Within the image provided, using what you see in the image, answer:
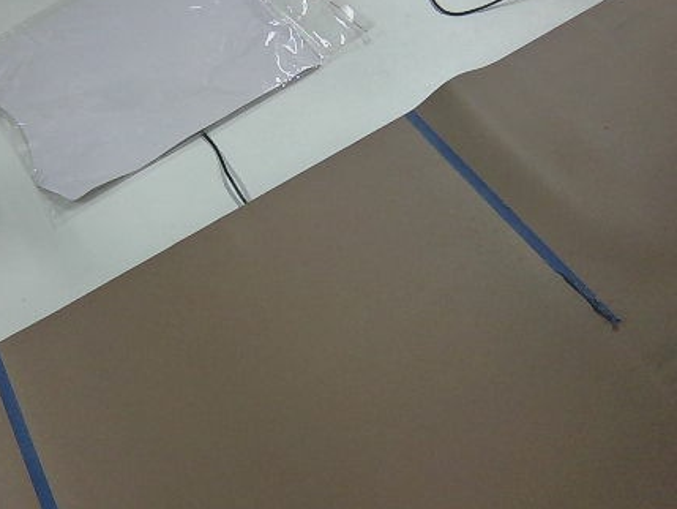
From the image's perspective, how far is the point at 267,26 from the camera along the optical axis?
2.875 ft

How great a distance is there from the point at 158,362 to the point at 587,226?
13.64 inches

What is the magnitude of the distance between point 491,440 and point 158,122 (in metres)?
0.514

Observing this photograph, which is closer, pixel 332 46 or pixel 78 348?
pixel 78 348

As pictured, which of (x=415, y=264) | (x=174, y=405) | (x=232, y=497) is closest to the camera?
(x=232, y=497)

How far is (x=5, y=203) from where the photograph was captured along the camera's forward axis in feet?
2.557

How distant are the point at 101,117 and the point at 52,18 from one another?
19.5 cm

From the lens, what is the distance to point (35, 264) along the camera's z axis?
0.734m

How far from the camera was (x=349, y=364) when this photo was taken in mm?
539

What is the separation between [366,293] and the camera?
1.858 ft

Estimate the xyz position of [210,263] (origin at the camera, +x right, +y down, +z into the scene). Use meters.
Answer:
(-0.104, 0.007, 0.594)

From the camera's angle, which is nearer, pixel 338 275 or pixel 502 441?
pixel 502 441

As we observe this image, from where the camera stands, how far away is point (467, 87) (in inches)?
26.09

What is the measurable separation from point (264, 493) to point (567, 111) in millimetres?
403

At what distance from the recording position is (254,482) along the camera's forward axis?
502mm

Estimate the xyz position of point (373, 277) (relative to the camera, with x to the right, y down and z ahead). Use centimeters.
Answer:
(2.7, 1.8, 57.3)

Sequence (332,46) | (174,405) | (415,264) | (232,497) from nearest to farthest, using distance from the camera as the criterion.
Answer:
(232,497), (174,405), (415,264), (332,46)

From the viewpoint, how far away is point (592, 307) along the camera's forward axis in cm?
54.3

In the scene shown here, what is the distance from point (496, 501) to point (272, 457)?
0.151 meters

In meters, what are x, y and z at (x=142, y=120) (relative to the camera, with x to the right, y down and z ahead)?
(-0.220, -0.150, 0.816)

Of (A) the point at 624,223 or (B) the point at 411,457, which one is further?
(A) the point at 624,223

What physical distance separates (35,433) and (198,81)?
1.487 feet

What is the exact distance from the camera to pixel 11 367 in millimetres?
563
